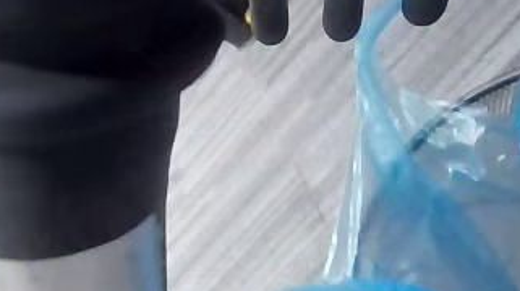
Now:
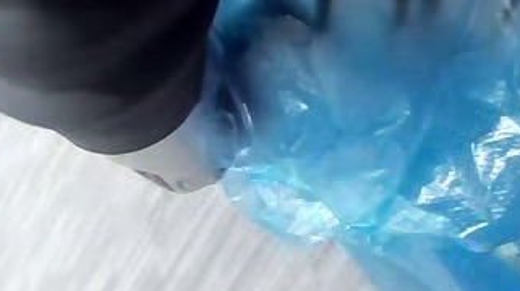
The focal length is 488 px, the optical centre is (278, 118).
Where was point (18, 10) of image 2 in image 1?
moved
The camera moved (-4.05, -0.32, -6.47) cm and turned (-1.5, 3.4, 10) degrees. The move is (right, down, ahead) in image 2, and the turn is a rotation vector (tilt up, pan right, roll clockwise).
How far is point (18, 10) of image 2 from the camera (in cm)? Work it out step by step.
Same point in image 1: it moved, so can't triangulate
Depth by eye ≈ 9.8 cm
